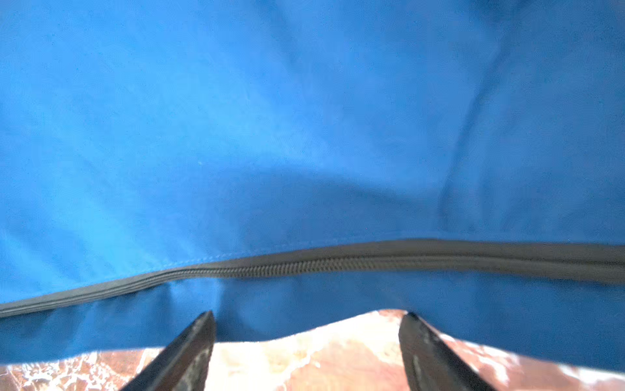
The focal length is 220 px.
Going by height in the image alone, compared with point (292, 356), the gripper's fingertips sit higher.
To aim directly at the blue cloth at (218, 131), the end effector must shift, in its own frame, up.
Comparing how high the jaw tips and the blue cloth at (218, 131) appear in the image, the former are lower.
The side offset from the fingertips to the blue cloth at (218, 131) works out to 3.4cm left.
